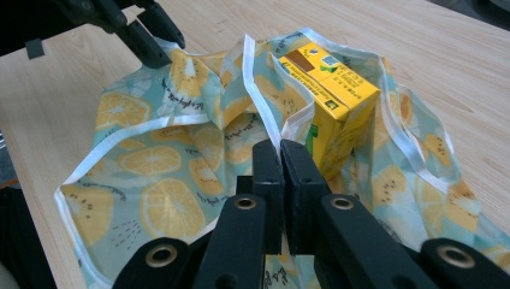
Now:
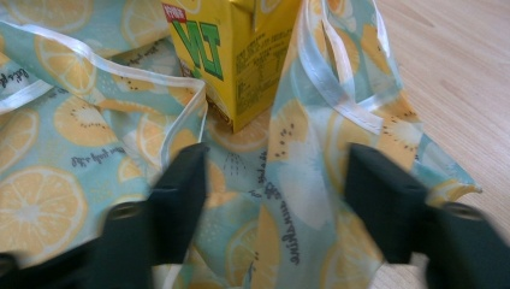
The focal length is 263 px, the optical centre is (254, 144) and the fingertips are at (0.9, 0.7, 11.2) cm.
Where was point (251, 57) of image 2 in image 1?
[335, 144]
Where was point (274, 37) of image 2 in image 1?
[351, 131]
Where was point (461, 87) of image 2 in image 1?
[504, 165]
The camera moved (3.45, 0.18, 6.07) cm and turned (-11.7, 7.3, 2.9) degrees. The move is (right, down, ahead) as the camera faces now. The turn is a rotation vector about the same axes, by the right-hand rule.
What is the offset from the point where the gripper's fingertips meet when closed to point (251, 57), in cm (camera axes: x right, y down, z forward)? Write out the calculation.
Same point in image 1: (335, 144)
Lens distortion: small
Without the rotation = (335, 144) rotated by (11.7, -7.3, -2.9) degrees = (299, 87)
Shift in x = 299 − 251 = 48 px
Pixels from centre = 299 − 254 = 45 px
Depth = (focal length × move right − pixels from centre × move ahead) / shift = (263 × 3.45 − 45 × 6.07) / 48 = (907.35 − 273.15) / 48 = 634.2 / 48 = 13.2 cm
Right of the camera = (x − centre x) × depth / focal length = (251 − 254) × 13.2 / 263 = -0.2 cm
Down from the camera = (y − centre y) × depth / focal length = (57 − 144) × 13.2 / 263 = -4.4 cm
From the fingertips = (right, down, depth) − fingertips = (-0.2, -4.4, 13.2) − (0.9, 0.7, 11.2) = (-1.1, -5.1, 2.0) cm
Between the fingers? no
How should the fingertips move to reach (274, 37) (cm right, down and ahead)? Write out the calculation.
Same point in image 1: (351, 131)
Lens distortion: small
Without the rotation = (351, 131) rotated by (11.7, -7.3, -2.9) degrees = (315, 73)
Shift in x = 315 − 274 = 41 px
Pixels from centre = 315 − 254 = 61 px
Depth = (focal length × move right − pixels from centre × move ahead) / shift = (263 × 3.45 − 61 × 6.07) / 41 = (907.35 − 370.27) / 41 = 537.08 / 41 = 13.1 cm
Right of the camera = (x − centre x) × depth / focal length = (274 − 254) × 13.1 / 263 = 1.0 cm
Down from the camera = (y − centre y) × depth / focal length = (37 − 144) × 13.1 / 263 = -5.3 cm
From the fingertips = (right, down, depth) − fingertips = (1.0, -5.3, 13.1) − (0.9, 0.7, 11.2) = (0.1, -6.0, 1.9) cm
Between the fingers? no
